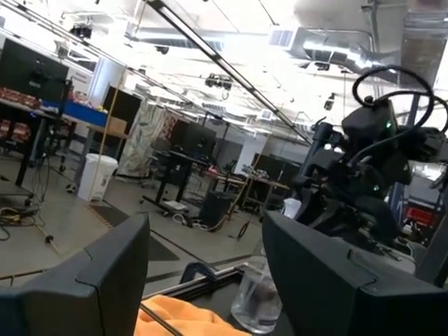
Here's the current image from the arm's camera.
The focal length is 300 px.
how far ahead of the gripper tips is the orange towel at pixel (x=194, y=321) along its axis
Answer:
9.6 inches
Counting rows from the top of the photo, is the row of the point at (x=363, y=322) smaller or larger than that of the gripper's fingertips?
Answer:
larger
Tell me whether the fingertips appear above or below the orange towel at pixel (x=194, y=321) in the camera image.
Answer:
above
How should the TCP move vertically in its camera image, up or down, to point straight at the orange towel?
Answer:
down
